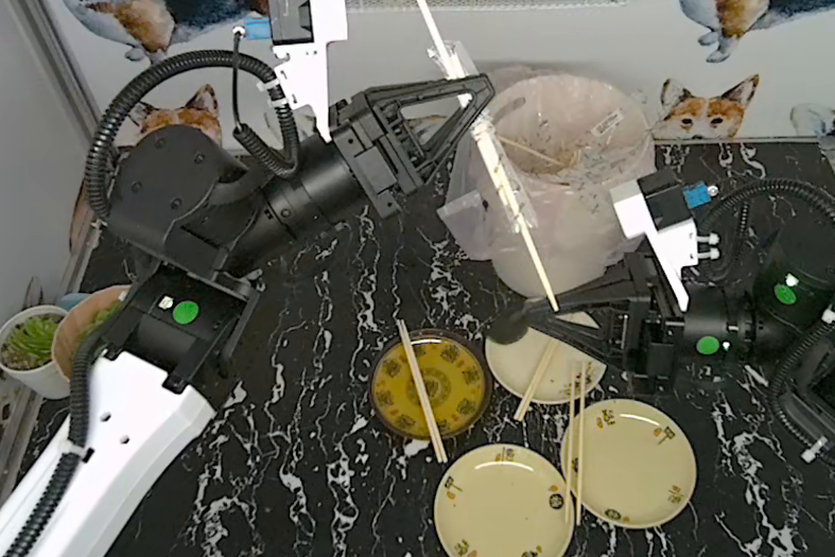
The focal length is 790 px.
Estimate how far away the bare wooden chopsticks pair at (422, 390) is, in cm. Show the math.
Physical size ≈ 19.6 cm
Edges: (398, 317), (445, 464)
Size in the image = sqrt((445 - 398)^2 + (464 - 317)^2) = 154 px
Distance = focal length * physical size / size in the image = 790 * 19.6 / 154 = 100.5 cm
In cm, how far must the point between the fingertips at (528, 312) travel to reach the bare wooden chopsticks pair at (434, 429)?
38.8
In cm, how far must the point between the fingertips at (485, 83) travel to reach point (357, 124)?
9.7
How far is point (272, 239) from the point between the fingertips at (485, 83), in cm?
16.8
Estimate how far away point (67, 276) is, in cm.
115.6
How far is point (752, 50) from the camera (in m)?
1.16
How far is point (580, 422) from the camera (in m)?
0.93
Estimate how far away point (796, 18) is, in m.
1.12
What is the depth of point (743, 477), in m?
0.91
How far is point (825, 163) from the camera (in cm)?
123.4
